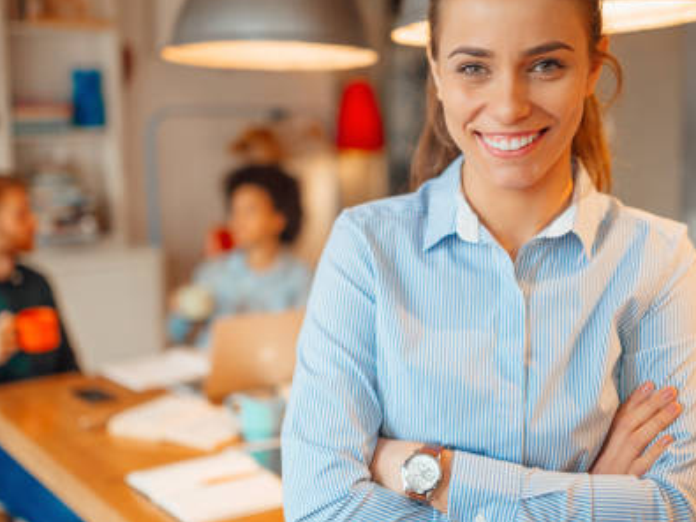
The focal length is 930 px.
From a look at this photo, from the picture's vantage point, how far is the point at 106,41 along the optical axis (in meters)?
4.35

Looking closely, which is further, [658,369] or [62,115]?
[62,115]

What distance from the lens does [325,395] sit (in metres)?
1.11

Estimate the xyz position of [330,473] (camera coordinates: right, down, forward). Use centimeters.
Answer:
(-2, 25, 108)

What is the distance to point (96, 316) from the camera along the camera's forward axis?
161 inches

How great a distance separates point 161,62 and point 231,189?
1.55 m

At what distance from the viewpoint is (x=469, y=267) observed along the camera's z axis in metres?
1.13

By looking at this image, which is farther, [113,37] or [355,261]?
[113,37]

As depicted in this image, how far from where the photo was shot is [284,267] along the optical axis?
336 cm

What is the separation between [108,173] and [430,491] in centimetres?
371

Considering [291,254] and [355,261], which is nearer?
[355,261]

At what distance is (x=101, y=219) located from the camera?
14.9 feet

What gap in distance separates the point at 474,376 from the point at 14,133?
3.54 meters

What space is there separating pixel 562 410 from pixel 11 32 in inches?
150

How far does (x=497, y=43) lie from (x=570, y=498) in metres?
0.51

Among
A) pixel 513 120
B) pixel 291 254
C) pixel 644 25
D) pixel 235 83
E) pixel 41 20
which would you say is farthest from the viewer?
pixel 235 83

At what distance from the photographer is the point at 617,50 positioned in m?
1.59

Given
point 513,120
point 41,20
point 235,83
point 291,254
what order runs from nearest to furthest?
point 513,120
point 291,254
point 41,20
point 235,83

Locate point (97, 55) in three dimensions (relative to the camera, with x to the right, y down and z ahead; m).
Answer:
(-1.21, -0.99, 4.47)

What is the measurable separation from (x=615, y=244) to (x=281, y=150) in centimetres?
392

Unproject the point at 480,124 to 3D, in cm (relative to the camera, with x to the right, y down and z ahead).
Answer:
(15, -16, 106)

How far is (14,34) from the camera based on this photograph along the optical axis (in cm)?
432

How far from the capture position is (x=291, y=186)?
341cm
